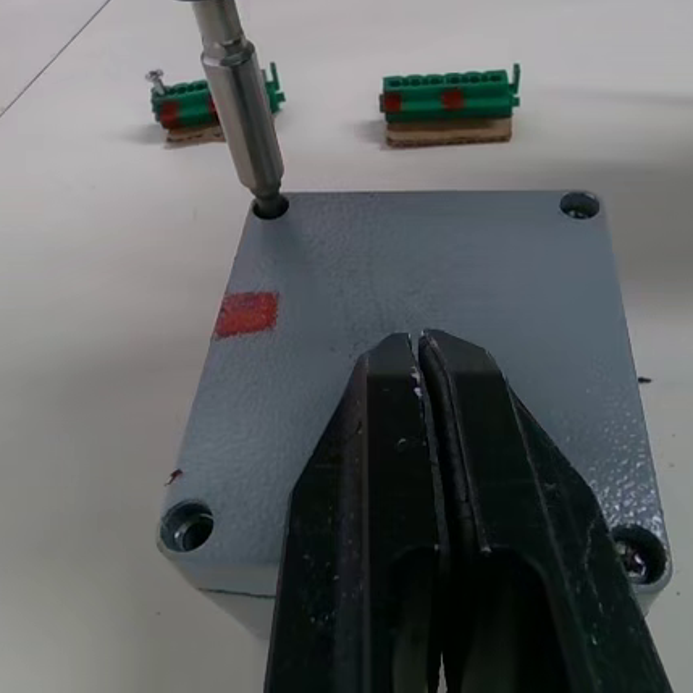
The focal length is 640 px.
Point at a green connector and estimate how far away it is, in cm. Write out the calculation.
Location: (474, 94)
Edges: (379, 96), (518, 90)
Span in the image = √((518 - 379)² + (96 - 90)²) = 139 px
Real span ≈ 4.9 cm
Depth = focal length × real span / span in the image = 640 × 4.9 / 139 = 22.6 cm
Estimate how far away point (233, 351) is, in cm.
10.8
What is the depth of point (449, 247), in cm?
11.8
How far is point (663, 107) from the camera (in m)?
0.227
